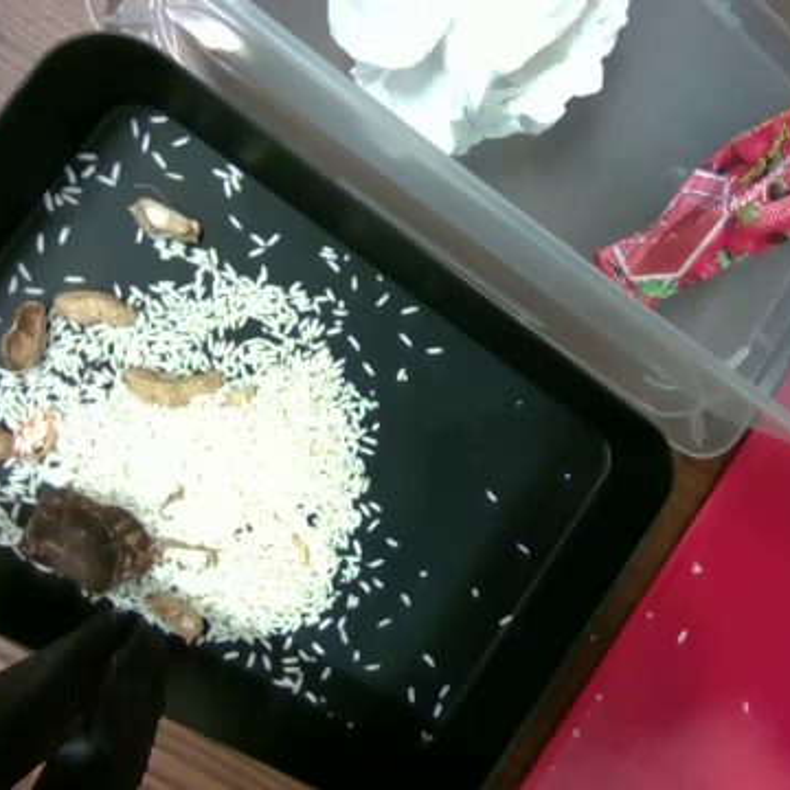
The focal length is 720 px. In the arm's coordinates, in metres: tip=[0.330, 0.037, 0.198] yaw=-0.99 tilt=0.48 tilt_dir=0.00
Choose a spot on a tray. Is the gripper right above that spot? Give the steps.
Tray: pixel (518, 461)
Going straight down, the gripper lands at: (362, 448)
Gap right in the picture ≈ 0.068 m
Gap up in the picture ≈ -0.008 m
Picture right, in the arm's axes = (cos(yaw), sin(yaw)) = (cos(-0.99), sin(-0.99)) = (0.549, -0.836)
Picture up, in the arm's axes = (-sin(yaw), cos(yaw)) = (0.836, 0.549)
Move = gap right * picture right + gap up * picture up = 0.068 * (0.549, -0.836) + (-0.008) * (0.836, 0.549) = (0.031, -0.061) m
Target = tip + move = (0.330, 0.037) + (0.031, -0.061) = (0.361, -0.024) m
Distance to move = sqrt(0.031^2 + (-0.061)^2) = 0.068 m
Lined up (within 0.02 m)? 0.068 >= 0.02, so no
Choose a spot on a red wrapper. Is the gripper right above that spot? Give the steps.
Red wrapper: pixel (769, 189)
Going straight down, the gripper lands at: (362, 448)
Gap right in the picture ≈ 0.178 m
Gap up in the picture ≈ 0.115 m
Picture right, in the arm's axes = (cos(yaw), sin(yaw)) = (cos(-0.99), sin(-0.99)) = (0.549, -0.836)
Picture up, in the arm's axes = (-sin(yaw), cos(yaw)) = (0.836, 0.549)
Move = gap right * picture right + gap up * picture up = 0.178 * (0.549, -0.836) + 0.115 * (0.836, 0.549) = (0.194, -0.086) m
Target = tip + move = (0.330, 0.037) + (0.194, -0.086) = (0.524, -0.049) m
Distance to move = sqrt(0.194^2 + (-0.086)^2) = 0.212 m
Lined up (within 0.02 m)? 0.212 >= 0.02, so no
